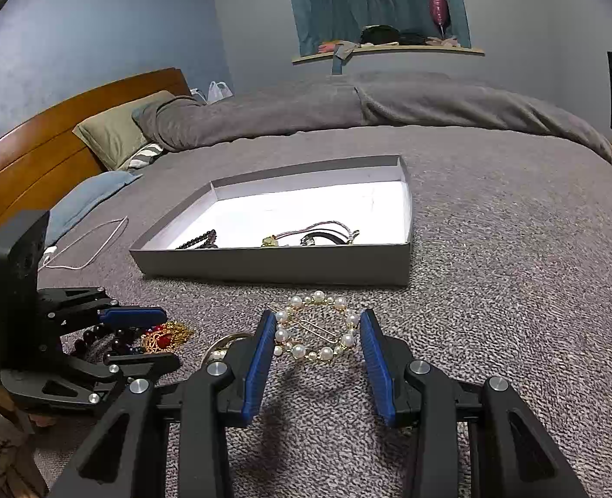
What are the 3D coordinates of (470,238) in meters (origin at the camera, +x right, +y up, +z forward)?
(0.146, 0.010, 0.205)

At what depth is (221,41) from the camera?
1.888 meters

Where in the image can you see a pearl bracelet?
(298, 351)

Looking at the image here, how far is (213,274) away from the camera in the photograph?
0.758 feet

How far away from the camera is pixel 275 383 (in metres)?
0.137

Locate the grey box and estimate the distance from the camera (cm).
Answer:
(276, 268), 20.3 cm

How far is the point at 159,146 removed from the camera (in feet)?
3.530

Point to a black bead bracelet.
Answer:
(202, 239)

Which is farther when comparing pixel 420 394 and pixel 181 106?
pixel 181 106

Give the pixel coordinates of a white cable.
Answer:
(103, 238)

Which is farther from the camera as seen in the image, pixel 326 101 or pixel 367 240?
pixel 326 101

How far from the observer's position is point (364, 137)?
1.834 ft

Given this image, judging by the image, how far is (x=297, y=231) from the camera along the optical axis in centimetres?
27.2

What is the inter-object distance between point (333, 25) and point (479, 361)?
2859mm

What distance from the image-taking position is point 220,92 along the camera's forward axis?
1933 millimetres

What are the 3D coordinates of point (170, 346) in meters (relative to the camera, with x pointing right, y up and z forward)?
(-0.106, -0.074, 0.178)

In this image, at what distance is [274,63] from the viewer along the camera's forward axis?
1998mm

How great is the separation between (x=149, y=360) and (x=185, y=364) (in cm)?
2.7

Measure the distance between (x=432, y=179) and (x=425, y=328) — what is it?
247 mm

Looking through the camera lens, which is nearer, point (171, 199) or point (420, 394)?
point (420, 394)

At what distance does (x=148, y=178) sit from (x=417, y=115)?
0.871 meters

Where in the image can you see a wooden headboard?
(38, 143)
